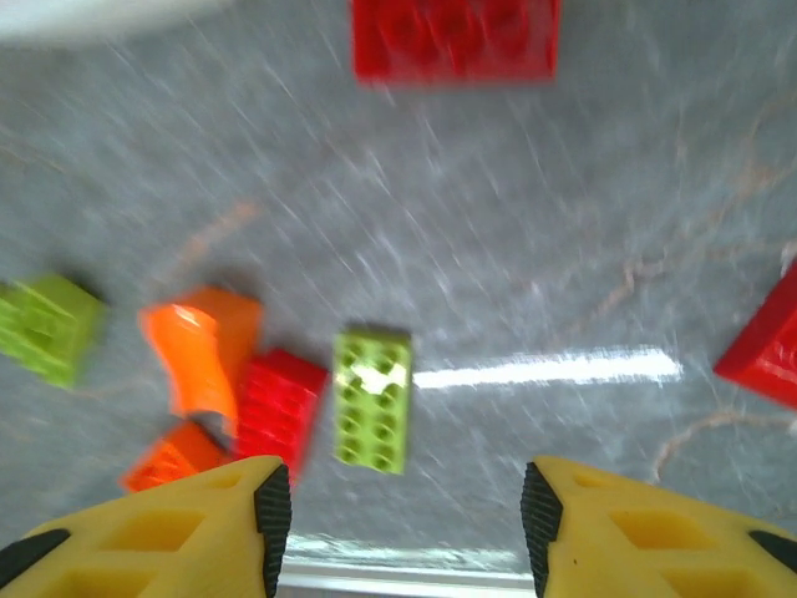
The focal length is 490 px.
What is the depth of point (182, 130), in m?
0.208
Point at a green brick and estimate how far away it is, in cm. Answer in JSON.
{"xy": [374, 399], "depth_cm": 20.6}
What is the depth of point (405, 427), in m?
0.216
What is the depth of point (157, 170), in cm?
21.7
